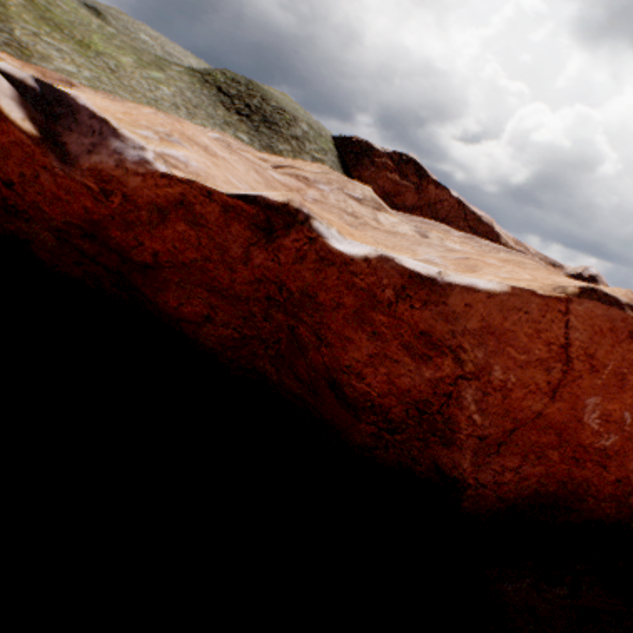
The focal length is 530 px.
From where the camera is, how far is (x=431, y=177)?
5976 centimetres

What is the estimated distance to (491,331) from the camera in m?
13.9

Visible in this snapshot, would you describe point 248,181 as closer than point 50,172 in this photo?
No

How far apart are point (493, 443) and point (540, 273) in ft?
22.8

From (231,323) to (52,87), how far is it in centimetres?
882

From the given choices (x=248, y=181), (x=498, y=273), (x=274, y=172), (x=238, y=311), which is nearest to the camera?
(x=498, y=273)

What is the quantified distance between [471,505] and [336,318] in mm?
7979

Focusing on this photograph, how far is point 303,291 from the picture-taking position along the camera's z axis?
15648mm

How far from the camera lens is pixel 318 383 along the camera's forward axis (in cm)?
1739

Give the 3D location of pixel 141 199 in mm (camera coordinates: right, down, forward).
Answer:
(-4816, -3314, 16263)

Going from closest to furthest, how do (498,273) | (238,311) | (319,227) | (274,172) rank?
(319,227), (498,273), (238,311), (274,172)

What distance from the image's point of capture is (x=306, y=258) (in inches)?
594

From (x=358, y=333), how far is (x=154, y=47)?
80511 millimetres

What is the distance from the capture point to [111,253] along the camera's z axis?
728 inches

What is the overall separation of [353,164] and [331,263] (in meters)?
50.5

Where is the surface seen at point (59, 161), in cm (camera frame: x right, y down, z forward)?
(-722, -447, 1693)

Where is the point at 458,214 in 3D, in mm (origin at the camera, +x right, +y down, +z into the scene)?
(16476, -11725, 59718)

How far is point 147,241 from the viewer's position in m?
17.0

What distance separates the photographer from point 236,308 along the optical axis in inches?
694

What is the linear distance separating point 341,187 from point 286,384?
11.5 m

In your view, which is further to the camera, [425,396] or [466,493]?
[466,493]

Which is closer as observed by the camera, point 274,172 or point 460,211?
point 274,172

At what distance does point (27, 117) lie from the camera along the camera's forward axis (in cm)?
1718
